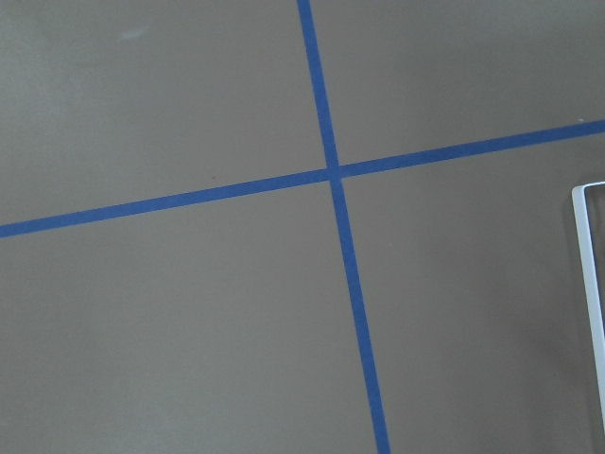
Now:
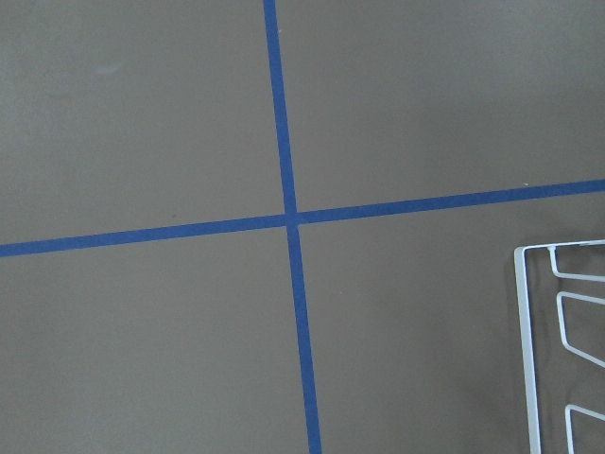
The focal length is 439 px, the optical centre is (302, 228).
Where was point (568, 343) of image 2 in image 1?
out of view
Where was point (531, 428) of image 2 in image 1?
out of view
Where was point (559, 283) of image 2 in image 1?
out of view
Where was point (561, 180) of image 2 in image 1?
out of view
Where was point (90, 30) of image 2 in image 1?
out of view
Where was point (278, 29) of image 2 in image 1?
out of view
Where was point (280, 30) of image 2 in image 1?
out of view
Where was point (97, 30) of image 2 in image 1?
out of view
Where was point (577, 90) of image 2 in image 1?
out of view
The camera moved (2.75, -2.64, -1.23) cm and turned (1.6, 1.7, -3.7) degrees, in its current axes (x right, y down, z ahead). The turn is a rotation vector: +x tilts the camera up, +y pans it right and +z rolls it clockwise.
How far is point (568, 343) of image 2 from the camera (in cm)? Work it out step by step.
In image 1: out of view, so can't triangulate
Depth ≈ 36.7 cm
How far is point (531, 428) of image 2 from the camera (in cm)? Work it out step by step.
In image 1: out of view, so can't triangulate
Depth ≈ 36.2 cm
